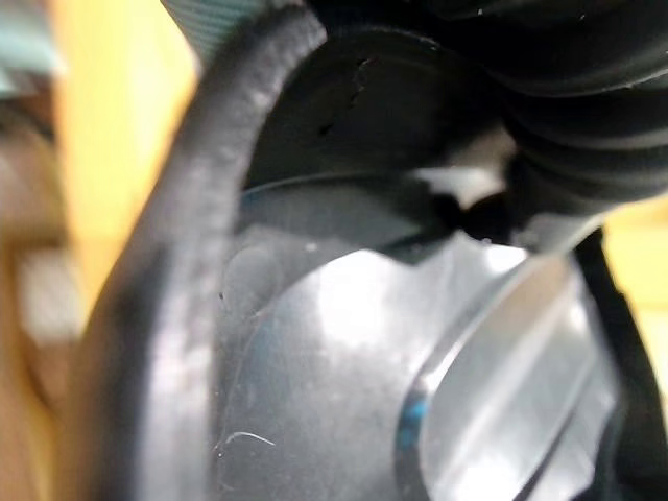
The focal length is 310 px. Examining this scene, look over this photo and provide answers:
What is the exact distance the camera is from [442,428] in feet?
0.342

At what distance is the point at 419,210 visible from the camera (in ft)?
0.323

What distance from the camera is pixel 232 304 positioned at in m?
0.065

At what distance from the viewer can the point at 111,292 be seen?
1.37 inches

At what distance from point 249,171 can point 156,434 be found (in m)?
0.046

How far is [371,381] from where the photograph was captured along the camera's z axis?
9.0 cm

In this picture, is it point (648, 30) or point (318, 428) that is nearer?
point (648, 30)

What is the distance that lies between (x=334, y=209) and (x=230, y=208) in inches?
1.65

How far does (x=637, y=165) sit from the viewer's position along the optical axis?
0.173 ft

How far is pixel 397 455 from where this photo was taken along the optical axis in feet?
0.313

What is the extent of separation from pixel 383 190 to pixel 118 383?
74 mm

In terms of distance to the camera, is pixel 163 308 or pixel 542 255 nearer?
pixel 163 308

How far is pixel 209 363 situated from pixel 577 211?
0.248 ft

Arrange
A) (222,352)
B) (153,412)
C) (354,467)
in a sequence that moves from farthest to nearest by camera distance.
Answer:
(354,467) → (222,352) → (153,412)

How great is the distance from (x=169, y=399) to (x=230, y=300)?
0.035 metres

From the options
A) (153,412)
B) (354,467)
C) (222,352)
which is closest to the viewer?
(153,412)

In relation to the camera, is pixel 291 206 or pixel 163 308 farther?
pixel 291 206

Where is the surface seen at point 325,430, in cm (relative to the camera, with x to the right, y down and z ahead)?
(-0.5, 4.4, 8.1)

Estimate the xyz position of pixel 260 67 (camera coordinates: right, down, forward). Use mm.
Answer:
(-11, -26, 43)

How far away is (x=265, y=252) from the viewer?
0.232 feet

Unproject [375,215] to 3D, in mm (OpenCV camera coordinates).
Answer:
(9, -12, 89)

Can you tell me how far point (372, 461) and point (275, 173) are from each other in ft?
0.274

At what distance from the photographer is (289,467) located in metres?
0.076
